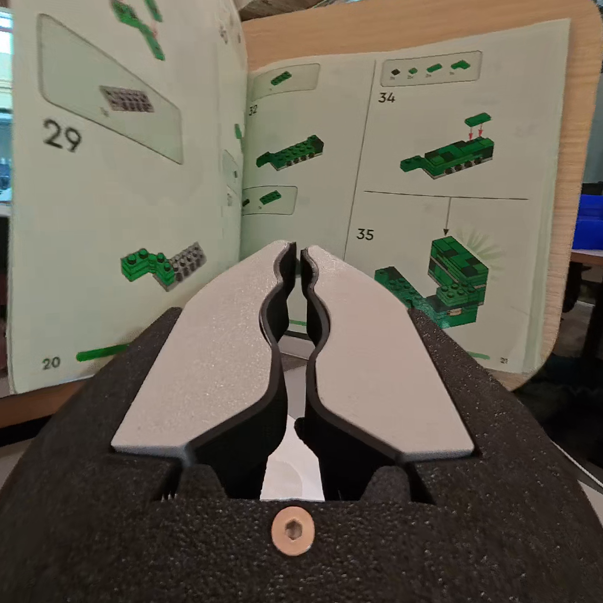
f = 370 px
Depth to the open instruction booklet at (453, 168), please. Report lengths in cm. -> 19.8
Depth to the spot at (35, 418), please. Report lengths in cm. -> 38.0
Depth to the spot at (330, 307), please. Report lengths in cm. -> 9.6
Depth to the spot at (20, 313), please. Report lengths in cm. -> 8.2
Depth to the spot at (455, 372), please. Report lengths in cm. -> 7.9
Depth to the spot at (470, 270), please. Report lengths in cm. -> 19.3
